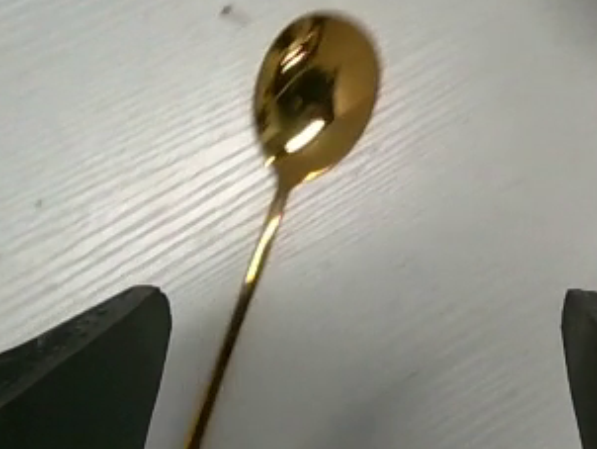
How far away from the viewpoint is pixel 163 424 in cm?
25.8

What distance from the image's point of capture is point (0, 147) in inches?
10.19

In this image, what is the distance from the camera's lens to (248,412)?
26.0cm

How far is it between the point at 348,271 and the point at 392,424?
0.05 meters

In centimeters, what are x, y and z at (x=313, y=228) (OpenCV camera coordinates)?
(0.6, 0.1, 26.6)

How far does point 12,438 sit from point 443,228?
0.19 metres

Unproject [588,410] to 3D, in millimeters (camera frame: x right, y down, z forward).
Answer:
(50, 32, 129)

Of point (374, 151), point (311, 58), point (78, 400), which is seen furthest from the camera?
point (374, 151)

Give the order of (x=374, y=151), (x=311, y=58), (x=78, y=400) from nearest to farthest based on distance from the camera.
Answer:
1. (x=78, y=400)
2. (x=311, y=58)
3. (x=374, y=151)

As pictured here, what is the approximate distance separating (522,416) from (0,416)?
0.699 feet

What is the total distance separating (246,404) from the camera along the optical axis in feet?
0.85

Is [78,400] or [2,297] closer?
[78,400]

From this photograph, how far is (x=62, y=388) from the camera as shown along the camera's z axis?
0.357 ft

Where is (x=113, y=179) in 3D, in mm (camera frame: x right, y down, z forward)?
(-59, -15, 261)

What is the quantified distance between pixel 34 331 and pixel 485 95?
0.17 meters

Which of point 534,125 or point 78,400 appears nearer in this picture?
point 78,400

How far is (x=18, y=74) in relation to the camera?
261mm

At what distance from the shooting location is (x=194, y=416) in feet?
0.85

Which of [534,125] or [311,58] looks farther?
[534,125]

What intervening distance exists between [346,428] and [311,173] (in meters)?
0.09

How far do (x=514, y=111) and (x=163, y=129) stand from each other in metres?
0.12

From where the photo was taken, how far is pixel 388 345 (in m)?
0.27

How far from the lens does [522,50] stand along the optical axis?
0.28 metres
